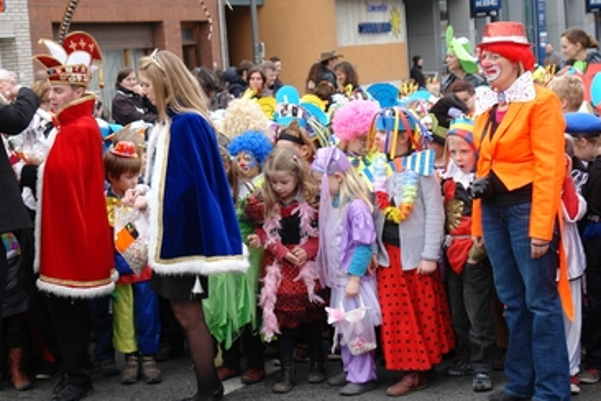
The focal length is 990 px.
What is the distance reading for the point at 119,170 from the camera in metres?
6.61

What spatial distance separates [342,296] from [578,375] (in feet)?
4.79

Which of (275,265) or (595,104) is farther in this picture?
(595,104)

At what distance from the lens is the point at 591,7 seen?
41.4 m

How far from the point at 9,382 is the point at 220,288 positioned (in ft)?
5.96

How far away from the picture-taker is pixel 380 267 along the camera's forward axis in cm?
612

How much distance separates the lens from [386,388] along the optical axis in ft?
20.0

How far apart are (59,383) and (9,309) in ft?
1.95

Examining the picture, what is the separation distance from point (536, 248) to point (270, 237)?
5.86ft

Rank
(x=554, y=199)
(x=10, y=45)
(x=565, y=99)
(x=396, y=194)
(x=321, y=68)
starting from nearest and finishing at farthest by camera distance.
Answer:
(x=554, y=199) → (x=396, y=194) → (x=565, y=99) → (x=321, y=68) → (x=10, y=45)

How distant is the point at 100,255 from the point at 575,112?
3320mm

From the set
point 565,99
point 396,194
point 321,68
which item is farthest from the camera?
point 321,68

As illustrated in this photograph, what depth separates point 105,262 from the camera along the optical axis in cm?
622

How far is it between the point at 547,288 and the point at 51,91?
3.26 metres

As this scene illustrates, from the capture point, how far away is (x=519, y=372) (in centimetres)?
562

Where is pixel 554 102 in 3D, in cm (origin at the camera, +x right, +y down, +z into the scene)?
(131, -51, 522)

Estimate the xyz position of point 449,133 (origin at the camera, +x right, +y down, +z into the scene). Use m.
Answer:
(0.87, -0.39, 5.91)

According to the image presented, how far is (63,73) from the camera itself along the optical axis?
6.22 m

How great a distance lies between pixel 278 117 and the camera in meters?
7.61

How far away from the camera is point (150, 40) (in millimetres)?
20231

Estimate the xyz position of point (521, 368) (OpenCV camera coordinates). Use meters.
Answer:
(1.23, 0.94, 5.62)

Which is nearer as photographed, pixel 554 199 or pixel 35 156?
pixel 554 199
